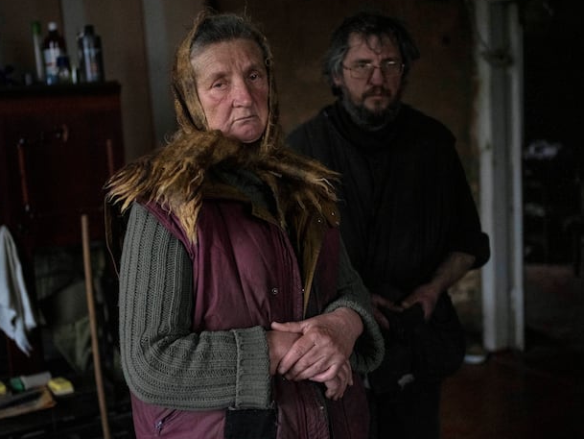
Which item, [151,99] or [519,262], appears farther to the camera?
[519,262]

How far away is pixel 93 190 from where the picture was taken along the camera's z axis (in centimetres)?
298

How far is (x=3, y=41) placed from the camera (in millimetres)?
3064

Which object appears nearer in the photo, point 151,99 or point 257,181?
point 257,181

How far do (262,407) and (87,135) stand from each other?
6.89 ft

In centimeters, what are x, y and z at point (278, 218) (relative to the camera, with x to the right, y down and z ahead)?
(-3, 0, 129)

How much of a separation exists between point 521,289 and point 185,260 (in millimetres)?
3367

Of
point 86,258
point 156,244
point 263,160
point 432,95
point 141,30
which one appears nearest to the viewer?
point 156,244

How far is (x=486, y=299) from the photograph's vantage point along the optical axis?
4154mm

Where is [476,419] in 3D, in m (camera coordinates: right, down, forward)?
(0.92, 0.99, 3.38)

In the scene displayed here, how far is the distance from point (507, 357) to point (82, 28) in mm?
3059

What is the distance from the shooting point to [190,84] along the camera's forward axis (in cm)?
128

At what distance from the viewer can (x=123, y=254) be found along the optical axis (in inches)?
46.2

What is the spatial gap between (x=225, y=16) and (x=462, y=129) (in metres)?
3.04

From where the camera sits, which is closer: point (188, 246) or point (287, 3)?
point (188, 246)

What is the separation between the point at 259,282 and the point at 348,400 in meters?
0.35

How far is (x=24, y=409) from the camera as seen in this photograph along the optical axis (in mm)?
2557

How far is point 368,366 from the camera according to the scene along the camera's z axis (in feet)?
4.59

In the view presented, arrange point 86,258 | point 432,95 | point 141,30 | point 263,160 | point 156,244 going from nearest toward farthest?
point 156,244, point 263,160, point 86,258, point 141,30, point 432,95

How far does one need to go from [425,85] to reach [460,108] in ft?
0.91

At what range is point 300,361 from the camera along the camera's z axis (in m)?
1.20

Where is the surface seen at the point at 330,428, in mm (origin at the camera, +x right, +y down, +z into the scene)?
(73, 396, 1281)

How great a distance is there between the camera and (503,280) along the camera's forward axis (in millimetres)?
4103
